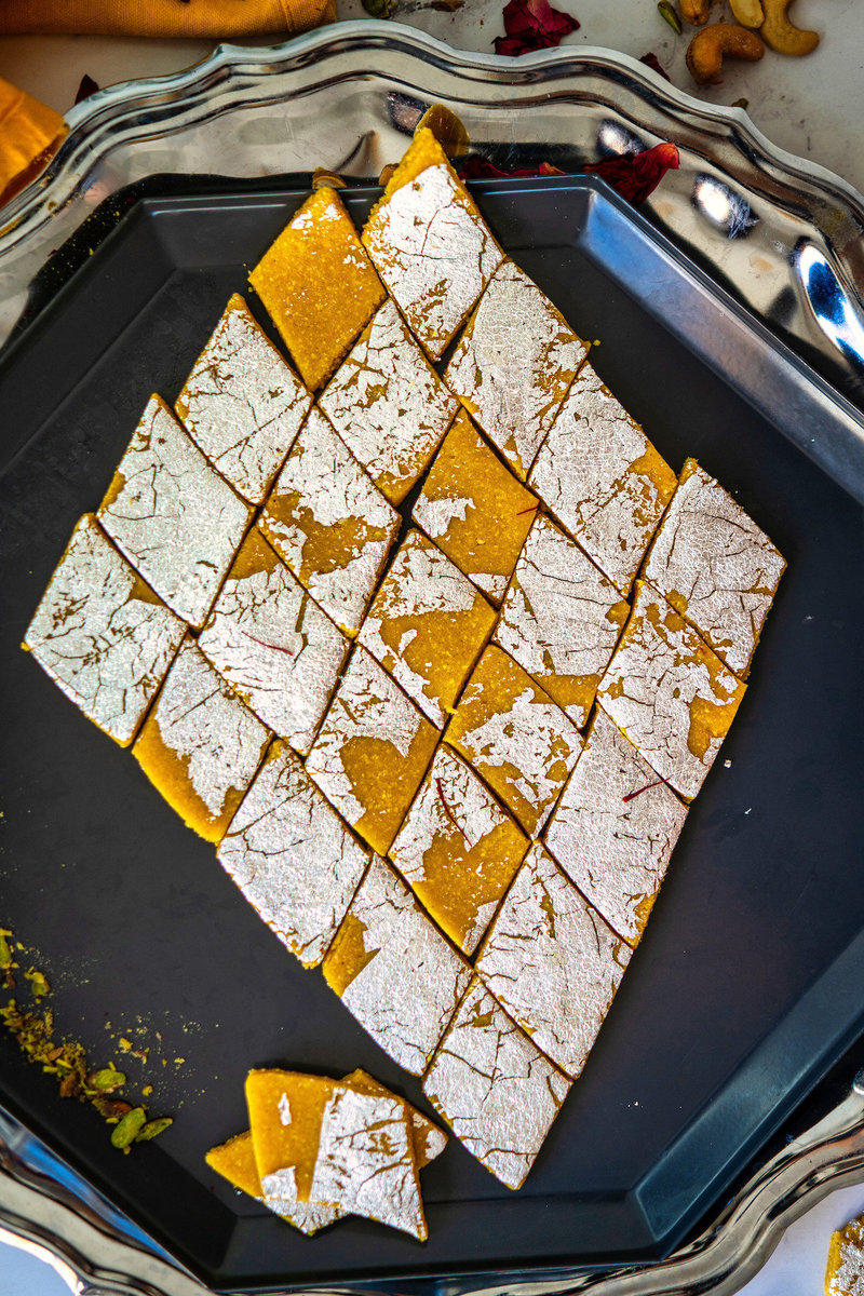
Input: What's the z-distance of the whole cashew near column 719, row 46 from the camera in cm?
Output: 25.7 centimetres.
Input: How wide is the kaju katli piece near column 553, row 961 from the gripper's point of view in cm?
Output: 4.3 centimetres.
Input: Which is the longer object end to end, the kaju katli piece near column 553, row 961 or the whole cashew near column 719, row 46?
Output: The kaju katli piece.
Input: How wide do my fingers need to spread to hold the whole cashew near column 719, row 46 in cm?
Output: 1.5 centimetres.
